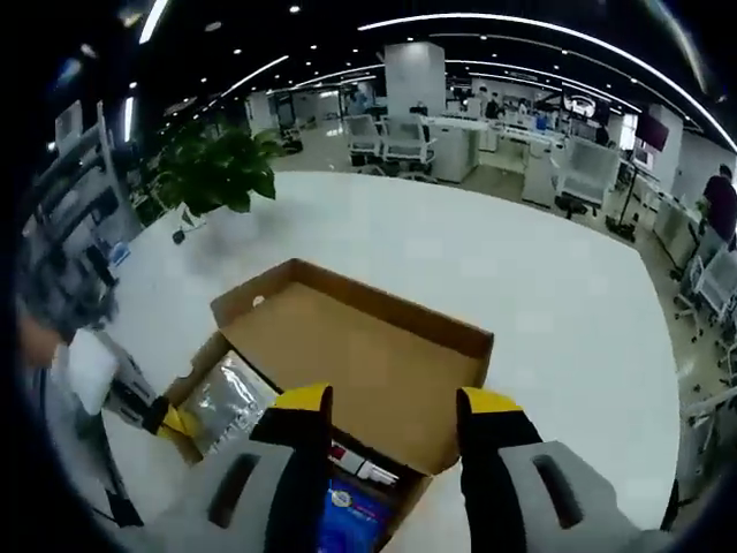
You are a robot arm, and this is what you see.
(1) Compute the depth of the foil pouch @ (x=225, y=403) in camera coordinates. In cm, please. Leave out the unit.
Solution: 20.6
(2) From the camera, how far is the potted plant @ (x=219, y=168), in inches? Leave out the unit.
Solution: 16.4
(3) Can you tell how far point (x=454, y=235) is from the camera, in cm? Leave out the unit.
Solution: 54.1
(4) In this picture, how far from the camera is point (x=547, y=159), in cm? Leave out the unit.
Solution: 191.5
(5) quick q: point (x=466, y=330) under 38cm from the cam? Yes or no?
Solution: yes
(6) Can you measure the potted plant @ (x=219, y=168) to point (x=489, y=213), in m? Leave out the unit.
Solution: 0.709
